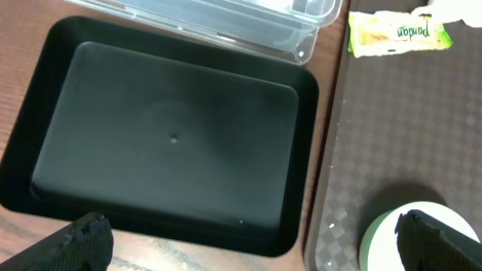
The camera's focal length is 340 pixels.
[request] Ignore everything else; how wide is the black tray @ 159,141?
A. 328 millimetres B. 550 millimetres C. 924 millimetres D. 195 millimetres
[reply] D.
